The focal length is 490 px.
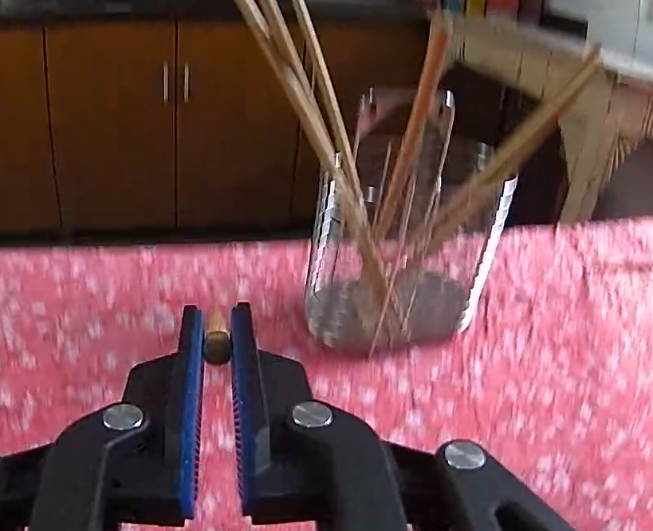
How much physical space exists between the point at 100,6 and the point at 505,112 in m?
1.338

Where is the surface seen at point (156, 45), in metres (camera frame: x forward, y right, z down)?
(1.151, -0.436, -0.581)

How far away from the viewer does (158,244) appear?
4.803 ft

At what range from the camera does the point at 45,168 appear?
123.1 centimetres

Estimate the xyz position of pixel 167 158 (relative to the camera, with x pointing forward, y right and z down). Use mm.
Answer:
(1347, -458, -307)

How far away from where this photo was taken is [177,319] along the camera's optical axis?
34.6cm

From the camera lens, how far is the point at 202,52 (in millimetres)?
1205

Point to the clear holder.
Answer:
(407,249)

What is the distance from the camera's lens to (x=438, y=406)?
31.5 cm

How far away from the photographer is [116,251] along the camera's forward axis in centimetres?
40.0

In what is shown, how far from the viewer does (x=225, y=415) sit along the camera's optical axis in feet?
0.932

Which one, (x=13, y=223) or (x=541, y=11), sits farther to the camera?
(x=541, y=11)

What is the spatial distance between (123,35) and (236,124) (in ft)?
1.350

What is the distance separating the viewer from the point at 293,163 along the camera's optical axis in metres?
1.493

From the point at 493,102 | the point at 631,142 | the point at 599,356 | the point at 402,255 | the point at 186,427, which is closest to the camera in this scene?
the point at 186,427

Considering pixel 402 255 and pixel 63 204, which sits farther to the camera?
pixel 63 204

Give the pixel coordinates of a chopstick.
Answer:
(215, 338)

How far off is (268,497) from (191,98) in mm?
1344

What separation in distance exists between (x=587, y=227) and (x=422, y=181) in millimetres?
384
